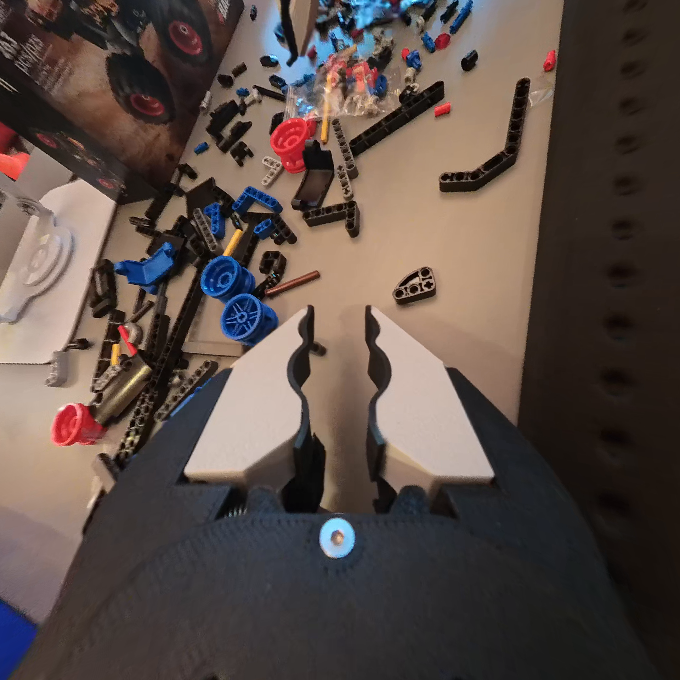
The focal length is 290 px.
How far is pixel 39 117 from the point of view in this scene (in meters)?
0.212

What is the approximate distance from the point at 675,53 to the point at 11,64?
37.0 cm

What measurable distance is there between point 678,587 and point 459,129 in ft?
0.765

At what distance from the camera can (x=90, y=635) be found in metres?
0.039

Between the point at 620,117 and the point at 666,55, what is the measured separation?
0.036 metres

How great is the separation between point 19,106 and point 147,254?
0.396 feet

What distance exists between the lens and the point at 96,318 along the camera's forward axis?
0.263m

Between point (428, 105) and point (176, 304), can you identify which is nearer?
point (428, 105)

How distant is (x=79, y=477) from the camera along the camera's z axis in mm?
214

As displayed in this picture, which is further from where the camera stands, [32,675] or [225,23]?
[225,23]

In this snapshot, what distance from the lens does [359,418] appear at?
0.154 metres

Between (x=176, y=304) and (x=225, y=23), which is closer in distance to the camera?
(x=176, y=304)

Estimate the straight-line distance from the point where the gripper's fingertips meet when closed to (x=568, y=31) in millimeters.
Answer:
209

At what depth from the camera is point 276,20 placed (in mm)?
299

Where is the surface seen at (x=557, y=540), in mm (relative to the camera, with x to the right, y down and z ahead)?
(40, 37, 52)

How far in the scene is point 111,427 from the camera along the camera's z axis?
0.217 meters

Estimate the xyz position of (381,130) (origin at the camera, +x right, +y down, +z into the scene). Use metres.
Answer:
(0.029, -0.145, 0.198)

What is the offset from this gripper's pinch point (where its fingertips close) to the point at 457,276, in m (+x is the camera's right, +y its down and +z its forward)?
(0.064, -0.020, 0.006)

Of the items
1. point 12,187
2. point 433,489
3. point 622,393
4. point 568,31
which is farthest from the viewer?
point 12,187

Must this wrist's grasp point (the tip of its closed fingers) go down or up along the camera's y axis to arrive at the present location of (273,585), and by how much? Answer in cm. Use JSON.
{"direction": "down", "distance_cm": 5.3}

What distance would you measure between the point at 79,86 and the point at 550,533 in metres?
0.361

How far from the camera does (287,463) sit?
0.229 ft

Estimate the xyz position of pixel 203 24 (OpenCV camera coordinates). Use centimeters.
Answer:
(-13.9, -31.9, 28.9)

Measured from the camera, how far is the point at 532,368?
0.125 metres

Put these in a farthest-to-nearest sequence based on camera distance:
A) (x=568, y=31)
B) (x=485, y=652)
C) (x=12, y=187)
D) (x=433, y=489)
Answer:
(x=12, y=187) → (x=568, y=31) → (x=433, y=489) → (x=485, y=652)

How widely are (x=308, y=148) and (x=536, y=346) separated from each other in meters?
0.187

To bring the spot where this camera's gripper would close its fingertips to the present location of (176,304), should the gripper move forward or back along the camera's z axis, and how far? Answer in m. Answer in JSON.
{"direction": "forward", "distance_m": 0.079}
